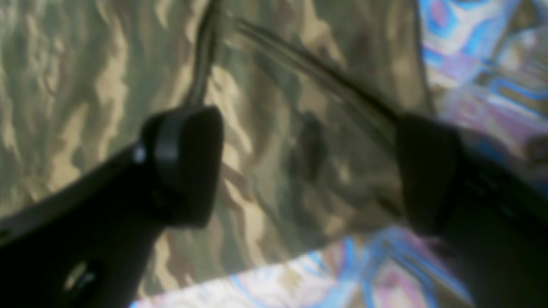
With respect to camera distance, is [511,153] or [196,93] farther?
[196,93]

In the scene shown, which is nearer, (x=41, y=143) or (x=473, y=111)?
(x=473, y=111)

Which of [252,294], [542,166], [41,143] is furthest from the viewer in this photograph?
[41,143]

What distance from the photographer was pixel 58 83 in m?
0.275

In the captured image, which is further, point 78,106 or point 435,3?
point 78,106

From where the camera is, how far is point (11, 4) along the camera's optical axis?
1.025 ft

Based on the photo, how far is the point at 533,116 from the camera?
14.2 cm

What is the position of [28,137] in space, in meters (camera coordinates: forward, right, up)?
(0.287, -0.218, 0.016)

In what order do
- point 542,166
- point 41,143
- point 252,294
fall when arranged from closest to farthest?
point 542,166 < point 252,294 < point 41,143

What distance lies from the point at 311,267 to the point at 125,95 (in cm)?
18.5

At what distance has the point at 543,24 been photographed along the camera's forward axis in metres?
0.141

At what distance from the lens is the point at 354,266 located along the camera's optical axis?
0.170m

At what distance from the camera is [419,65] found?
16.6 centimetres

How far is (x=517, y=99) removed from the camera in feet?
0.476

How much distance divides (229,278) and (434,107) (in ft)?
0.543

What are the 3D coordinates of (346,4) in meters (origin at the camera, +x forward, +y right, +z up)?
(0.182, 0.046, 0.095)

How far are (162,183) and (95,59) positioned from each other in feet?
0.745

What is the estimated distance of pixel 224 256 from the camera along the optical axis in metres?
0.204

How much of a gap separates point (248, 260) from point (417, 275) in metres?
0.101

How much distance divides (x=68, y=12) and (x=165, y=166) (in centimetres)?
28.5

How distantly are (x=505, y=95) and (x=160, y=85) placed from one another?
22.1 cm

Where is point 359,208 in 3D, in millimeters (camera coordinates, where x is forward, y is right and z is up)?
(170, 50, -31)

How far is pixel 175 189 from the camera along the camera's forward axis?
8.3 cm
